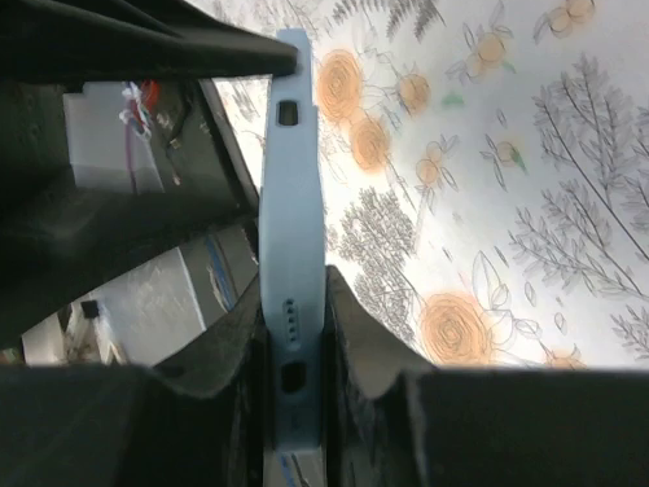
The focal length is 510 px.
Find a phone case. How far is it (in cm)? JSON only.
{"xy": [289, 197], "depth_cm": 10.2}
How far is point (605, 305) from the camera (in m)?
0.180
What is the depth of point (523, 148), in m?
0.199
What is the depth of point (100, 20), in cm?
11.5
